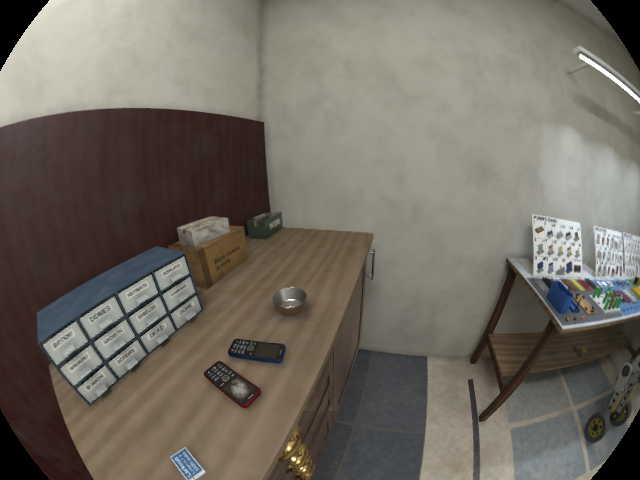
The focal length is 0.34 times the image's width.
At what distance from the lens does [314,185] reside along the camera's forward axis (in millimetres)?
1125

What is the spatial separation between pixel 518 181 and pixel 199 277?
4.681 ft

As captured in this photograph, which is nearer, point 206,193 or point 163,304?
point 163,304

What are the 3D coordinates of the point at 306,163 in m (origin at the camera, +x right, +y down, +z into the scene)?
(-0.071, -0.402, 1.097)

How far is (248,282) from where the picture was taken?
0.644 metres

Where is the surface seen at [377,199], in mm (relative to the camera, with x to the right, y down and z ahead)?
(284, -200, 1040)

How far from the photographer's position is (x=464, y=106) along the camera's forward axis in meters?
0.728

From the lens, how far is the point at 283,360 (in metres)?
0.365

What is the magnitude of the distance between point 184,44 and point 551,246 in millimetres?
1873

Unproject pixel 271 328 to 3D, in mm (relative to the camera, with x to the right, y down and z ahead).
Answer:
(-108, 198, 452)

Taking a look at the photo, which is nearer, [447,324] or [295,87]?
[295,87]

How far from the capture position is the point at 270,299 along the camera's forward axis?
559 mm

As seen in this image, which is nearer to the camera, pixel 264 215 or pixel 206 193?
pixel 206 193

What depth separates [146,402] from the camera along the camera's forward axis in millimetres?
222

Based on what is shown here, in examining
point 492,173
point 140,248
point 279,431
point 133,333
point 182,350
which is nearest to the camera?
point 279,431

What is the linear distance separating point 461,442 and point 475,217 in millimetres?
1206

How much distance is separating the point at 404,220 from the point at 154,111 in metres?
1.157

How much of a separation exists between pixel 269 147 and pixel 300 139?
7.71 inches

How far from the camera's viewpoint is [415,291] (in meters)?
1.133

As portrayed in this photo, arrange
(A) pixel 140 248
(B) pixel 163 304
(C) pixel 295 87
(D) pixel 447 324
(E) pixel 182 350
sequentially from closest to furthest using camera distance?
(E) pixel 182 350 → (B) pixel 163 304 → (A) pixel 140 248 → (C) pixel 295 87 → (D) pixel 447 324

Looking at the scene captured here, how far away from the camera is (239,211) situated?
1002 mm

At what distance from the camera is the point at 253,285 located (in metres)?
0.627

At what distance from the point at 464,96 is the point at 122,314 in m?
1.411
